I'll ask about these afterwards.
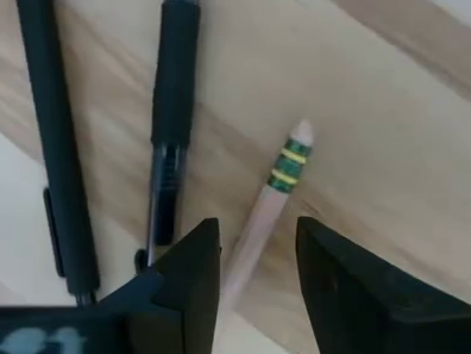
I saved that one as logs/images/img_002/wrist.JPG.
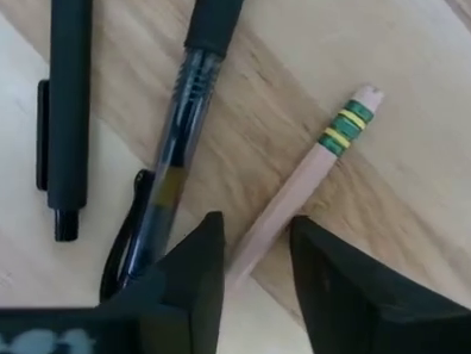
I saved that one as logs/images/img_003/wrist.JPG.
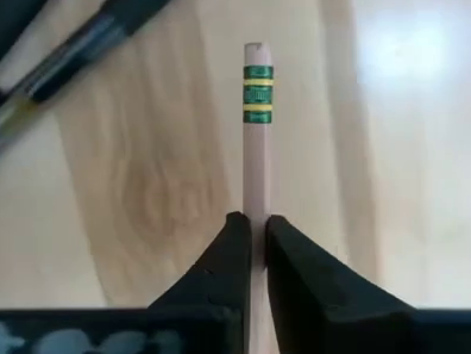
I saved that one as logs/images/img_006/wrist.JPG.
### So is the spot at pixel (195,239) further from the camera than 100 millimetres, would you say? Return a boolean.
True

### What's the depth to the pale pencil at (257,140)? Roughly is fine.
97 millimetres

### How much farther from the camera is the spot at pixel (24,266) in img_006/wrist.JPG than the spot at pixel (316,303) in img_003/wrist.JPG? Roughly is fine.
21 millimetres

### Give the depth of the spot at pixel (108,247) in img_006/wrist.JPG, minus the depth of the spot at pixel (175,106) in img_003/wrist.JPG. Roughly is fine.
26 millimetres

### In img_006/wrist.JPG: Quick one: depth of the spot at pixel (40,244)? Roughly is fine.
109 millimetres

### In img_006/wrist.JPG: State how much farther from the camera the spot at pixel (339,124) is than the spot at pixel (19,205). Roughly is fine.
37 millimetres

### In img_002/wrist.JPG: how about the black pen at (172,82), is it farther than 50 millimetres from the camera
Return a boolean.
True

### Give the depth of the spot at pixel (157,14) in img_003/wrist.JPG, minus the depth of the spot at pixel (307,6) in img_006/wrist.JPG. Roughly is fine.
-37 millimetres

